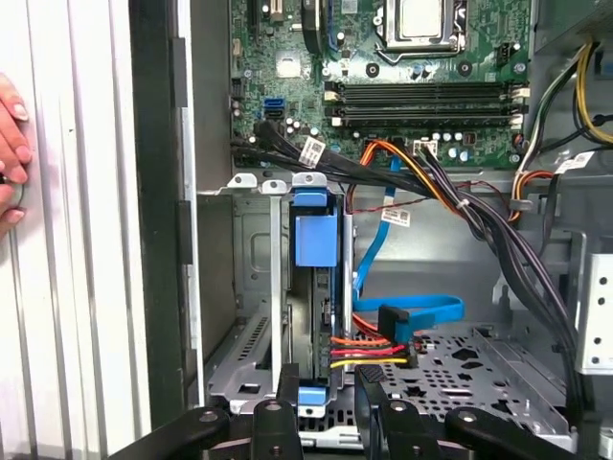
Does point 163,289 sit beyond the 8 cm mark from the camera? Reply YES or NO. YES
Depth check: which is nearer the camera, the disk at 315,288 or point 392,289? disk at 315,288
Ranking point 341,129 and point 337,372 by distance from the camera, which comes out farther? point 341,129
